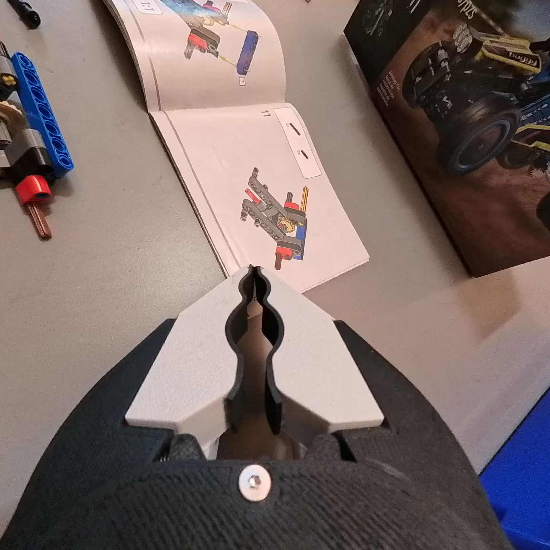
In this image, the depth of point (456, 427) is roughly 7 in.
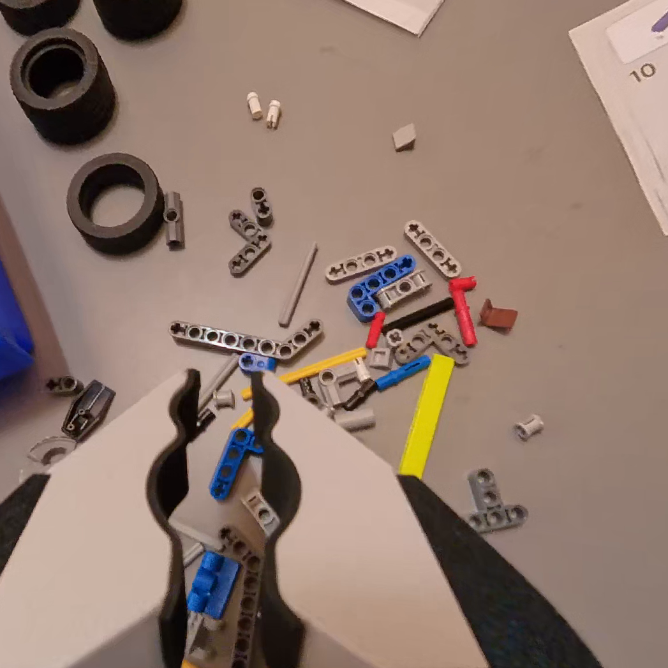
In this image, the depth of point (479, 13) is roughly 11 in.
